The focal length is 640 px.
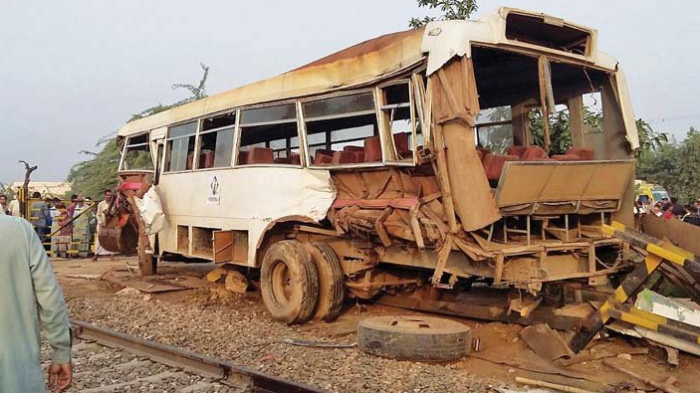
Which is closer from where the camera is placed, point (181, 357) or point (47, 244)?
point (181, 357)

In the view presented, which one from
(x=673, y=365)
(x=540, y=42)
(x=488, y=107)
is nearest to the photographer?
(x=673, y=365)

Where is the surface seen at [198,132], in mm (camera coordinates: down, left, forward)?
(-1007, 2393, 10128)

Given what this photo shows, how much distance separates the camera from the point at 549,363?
5949 mm

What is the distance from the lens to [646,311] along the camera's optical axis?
18.5ft

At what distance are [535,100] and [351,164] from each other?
252cm

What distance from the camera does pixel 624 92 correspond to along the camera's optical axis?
7.54 meters

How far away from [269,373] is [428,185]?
104 inches

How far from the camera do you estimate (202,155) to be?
10.1 metres

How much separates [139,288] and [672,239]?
25.5ft

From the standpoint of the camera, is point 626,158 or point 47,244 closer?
point 626,158

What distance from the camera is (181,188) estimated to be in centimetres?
1053

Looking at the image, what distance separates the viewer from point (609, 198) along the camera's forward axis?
7.18 metres

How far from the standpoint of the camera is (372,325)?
6378mm

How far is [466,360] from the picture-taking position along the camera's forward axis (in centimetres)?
619

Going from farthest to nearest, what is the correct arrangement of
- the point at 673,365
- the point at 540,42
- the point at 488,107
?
the point at 488,107, the point at 540,42, the point at 673,365

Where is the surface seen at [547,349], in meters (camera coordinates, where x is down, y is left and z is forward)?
(1.44, -1.85, 6.07)

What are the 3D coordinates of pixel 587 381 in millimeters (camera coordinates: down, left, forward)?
(1546, -1986, 5396)

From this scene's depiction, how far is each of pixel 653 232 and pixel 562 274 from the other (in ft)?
5.31

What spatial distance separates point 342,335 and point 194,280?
16.5 ft

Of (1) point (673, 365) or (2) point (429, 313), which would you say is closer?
(1) point (673, 365)

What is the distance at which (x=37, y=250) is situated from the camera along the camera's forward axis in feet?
8.92

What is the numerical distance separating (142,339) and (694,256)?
17.4ft
